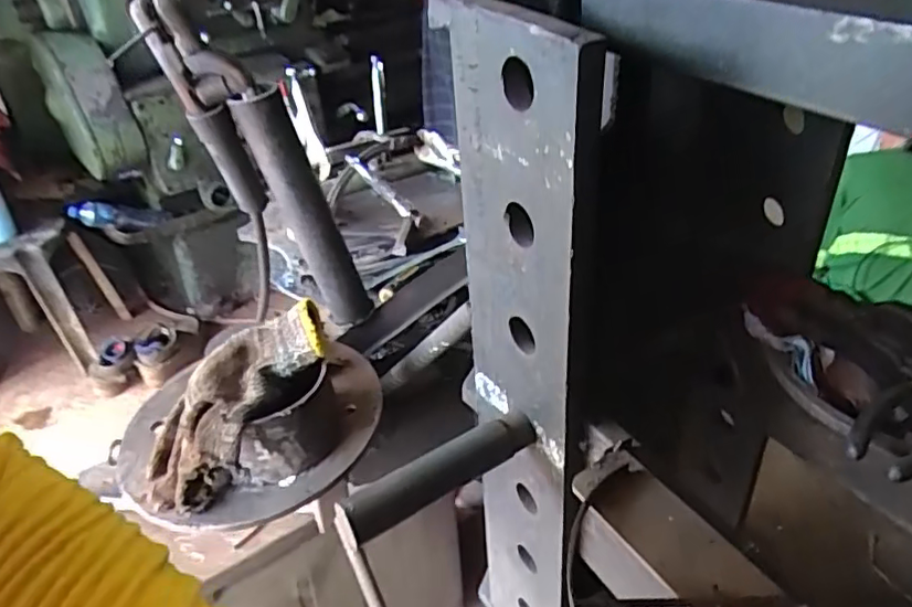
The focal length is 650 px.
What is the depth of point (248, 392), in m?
0.55
